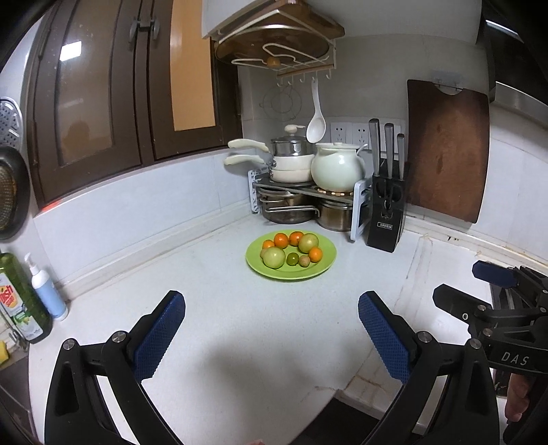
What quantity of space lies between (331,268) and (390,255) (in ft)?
0.575

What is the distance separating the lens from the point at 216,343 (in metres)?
0.305

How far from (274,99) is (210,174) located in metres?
0.359

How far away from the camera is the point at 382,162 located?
43.9 cm

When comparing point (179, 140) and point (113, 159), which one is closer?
point (113, 159)

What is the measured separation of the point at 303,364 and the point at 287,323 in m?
0.085

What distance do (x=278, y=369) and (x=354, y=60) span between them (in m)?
0.839

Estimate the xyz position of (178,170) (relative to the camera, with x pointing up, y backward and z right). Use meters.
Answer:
(0.182, -0.556, -0.275)

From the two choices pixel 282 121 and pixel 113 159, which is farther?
pixel 282 121

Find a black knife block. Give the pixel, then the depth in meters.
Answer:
(387, 212), 0.479 meters

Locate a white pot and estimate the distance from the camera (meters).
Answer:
(337, 167), 0.504 meters

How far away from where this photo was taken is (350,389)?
21.5 centimetres

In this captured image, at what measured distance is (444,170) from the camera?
1.436 feet

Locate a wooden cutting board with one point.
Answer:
(448,150)

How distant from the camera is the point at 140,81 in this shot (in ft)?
1.362

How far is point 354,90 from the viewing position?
0.543 metres

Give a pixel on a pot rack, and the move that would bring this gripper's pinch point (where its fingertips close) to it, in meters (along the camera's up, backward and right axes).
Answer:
(301, 194), offset (0.150, -0.511, 0.090)

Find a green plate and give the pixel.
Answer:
(321, 269)

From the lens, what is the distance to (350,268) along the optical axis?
46.3 centimetres

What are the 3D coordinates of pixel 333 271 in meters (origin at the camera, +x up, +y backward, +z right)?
(-0.089, -0.459, 0.137)

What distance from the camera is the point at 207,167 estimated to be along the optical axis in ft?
2.057

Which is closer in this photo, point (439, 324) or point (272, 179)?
point (439, 324)
